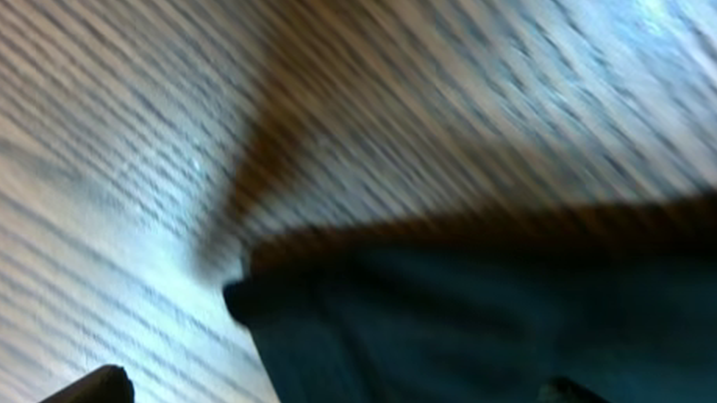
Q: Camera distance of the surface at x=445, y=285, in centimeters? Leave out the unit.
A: 10.5
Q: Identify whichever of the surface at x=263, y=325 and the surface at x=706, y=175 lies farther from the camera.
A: surface at x=263, y=325
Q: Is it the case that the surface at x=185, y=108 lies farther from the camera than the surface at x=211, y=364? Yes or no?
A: No
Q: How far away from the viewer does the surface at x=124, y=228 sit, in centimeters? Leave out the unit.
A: 10.8
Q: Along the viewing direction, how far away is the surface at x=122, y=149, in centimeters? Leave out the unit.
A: 9.9
